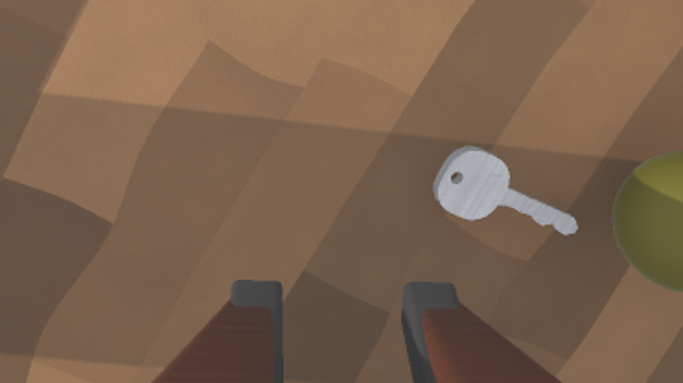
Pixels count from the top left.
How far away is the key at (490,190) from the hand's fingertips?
The gap from the gripper tips to the key at (490,190) is around 0.163 m.

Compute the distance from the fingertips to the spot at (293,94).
From the end effector fingertips to the spot at (293,94) it is 0.137 m.

